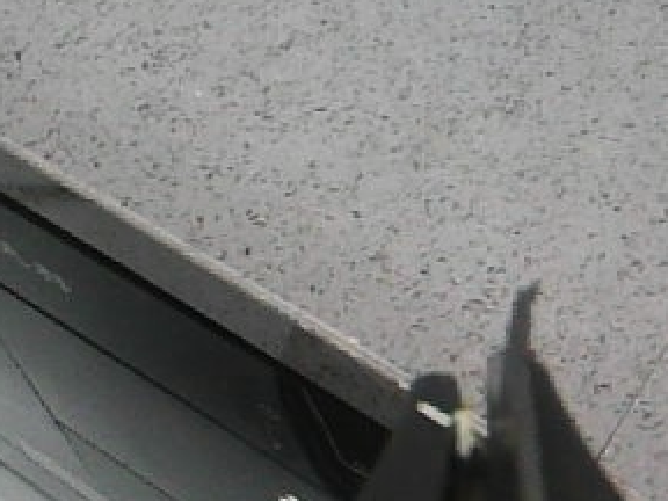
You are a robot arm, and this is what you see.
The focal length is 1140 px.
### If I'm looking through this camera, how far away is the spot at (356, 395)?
0.352 m

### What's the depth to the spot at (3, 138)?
0.391 m

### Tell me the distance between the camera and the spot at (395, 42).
0.397 m

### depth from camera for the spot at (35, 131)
0.390 m

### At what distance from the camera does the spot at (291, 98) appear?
0.387 m

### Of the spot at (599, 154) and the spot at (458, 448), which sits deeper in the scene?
the spot at (599, 154)

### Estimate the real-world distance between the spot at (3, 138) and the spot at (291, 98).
0.094 m

